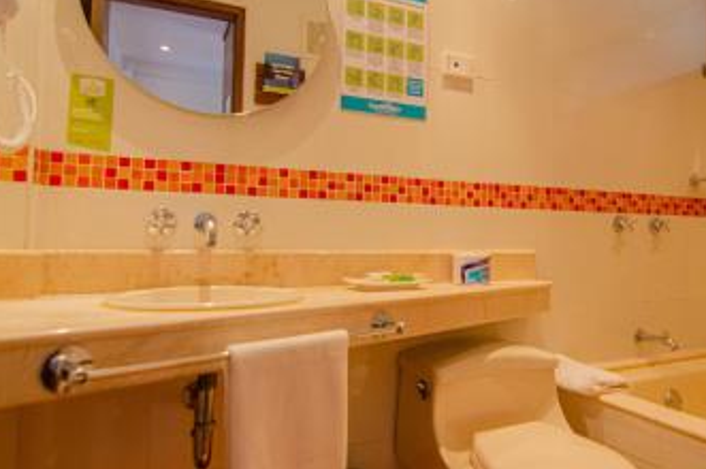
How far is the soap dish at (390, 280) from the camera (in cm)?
135.9
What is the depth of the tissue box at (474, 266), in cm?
155.1
